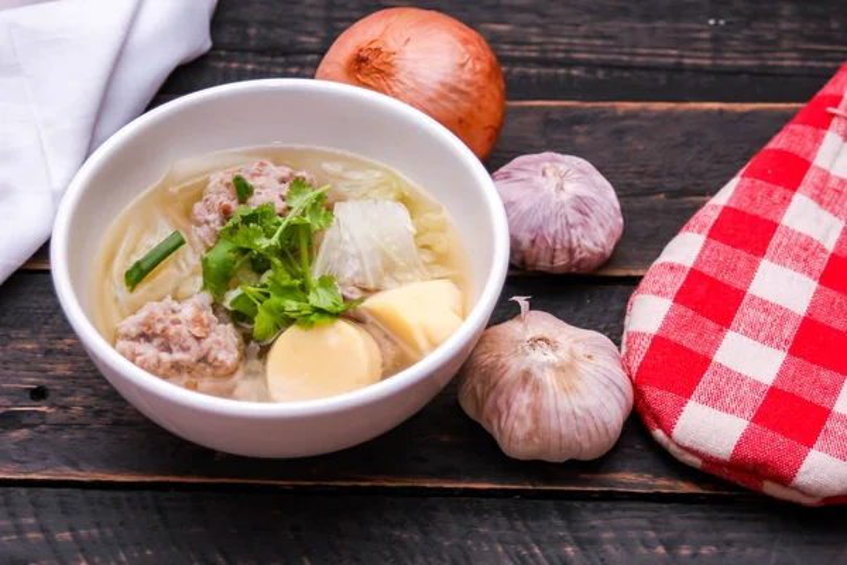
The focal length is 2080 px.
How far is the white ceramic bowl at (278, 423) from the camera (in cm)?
66.7
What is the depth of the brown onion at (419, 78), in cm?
73.9
